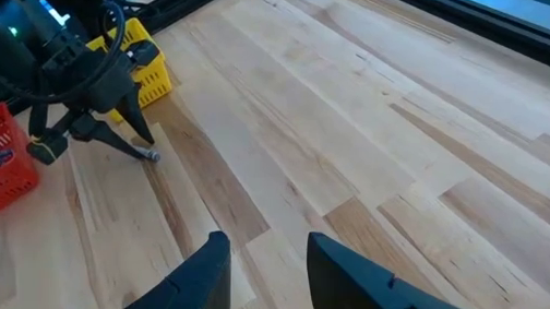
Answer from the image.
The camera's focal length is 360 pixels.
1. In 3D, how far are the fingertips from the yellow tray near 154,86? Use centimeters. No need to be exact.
43 cm
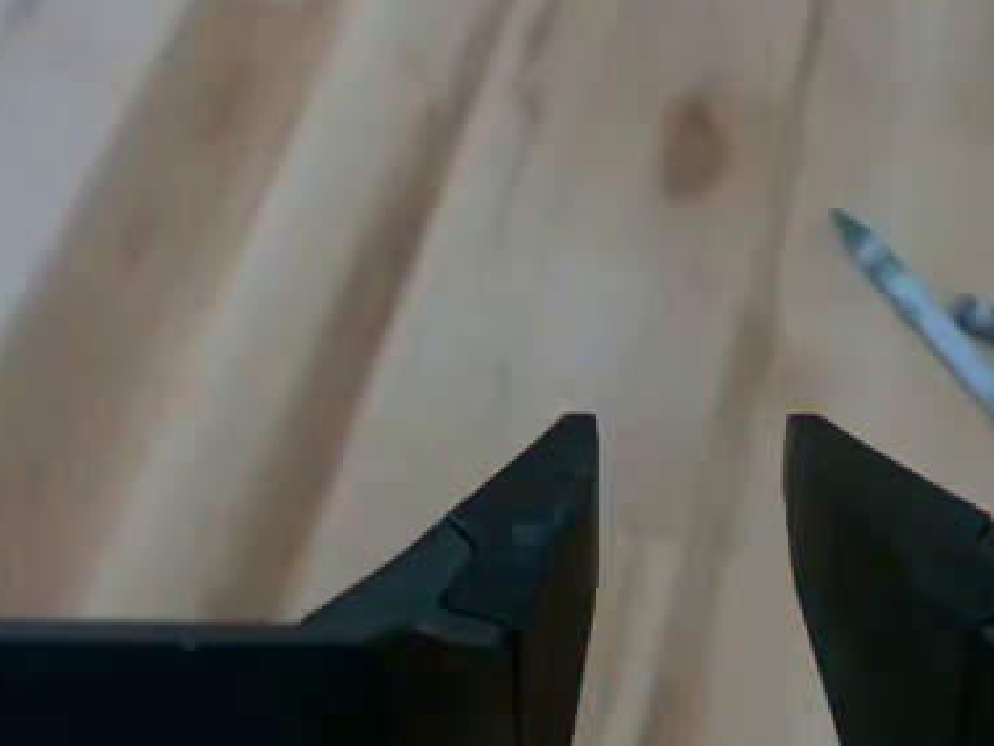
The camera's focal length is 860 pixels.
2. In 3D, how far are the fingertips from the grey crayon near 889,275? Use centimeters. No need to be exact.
15 cm
